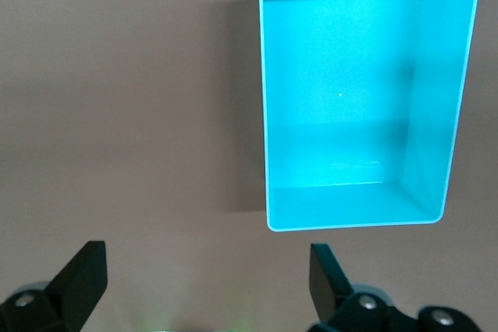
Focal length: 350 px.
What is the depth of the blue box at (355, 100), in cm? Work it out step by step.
True span ~ 24.9 cm
Endpoints: (264, 104), (461, 97)
Apparent span = sqrt((461 - 264)**2 + (104 - 97)**2) = 197 px
Distance = focal length * true span / apparent span = 350 * 24.9 / 197 = 44.2 cm
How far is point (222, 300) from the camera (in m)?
0.63
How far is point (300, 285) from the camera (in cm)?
61.8
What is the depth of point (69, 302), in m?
0.12
